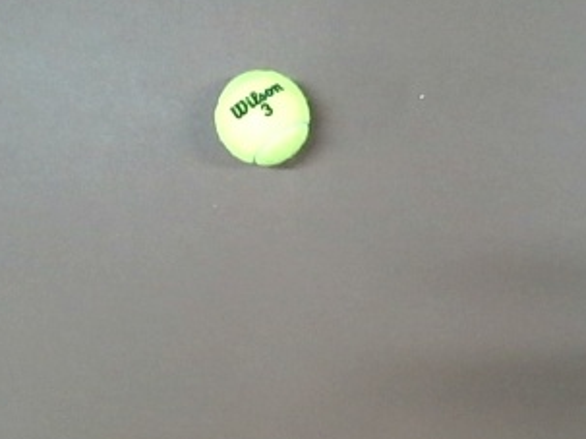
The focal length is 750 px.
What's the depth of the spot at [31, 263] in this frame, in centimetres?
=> 61.9 cm.
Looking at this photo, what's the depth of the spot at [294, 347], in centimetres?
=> 61.1 cm.
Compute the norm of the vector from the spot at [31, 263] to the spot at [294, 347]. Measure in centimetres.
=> 22.2 cm.
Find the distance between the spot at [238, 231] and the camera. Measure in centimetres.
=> 60.7 cm.
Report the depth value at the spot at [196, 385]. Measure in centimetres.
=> 61.8 cm.
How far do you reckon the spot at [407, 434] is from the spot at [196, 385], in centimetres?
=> 18.0 cm.
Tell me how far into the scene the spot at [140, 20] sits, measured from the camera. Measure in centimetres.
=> 59.9 cm.
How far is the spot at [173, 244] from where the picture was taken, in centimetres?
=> 61.1 cm.
